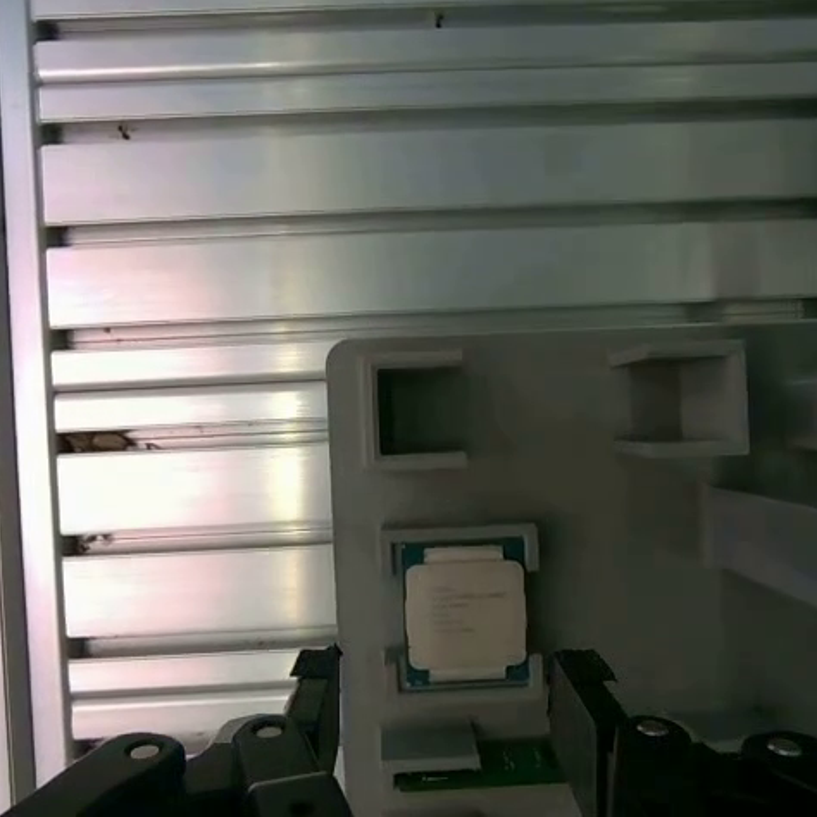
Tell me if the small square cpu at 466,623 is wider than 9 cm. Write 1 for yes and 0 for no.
0
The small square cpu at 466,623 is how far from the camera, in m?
0.244 m.
